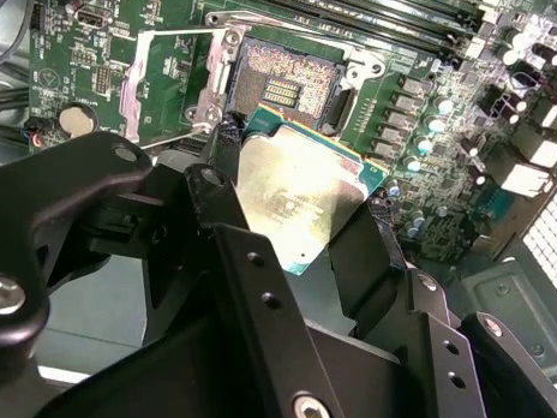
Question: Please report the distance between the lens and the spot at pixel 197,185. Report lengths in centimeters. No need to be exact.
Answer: 11 cm

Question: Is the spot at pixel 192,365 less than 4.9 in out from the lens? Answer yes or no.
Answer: yes

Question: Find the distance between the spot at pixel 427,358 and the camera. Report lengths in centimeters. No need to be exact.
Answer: 9 cm

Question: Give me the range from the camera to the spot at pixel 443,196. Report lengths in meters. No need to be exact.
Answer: 0.32 m

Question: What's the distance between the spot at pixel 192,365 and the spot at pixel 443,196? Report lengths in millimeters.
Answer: 280 mm

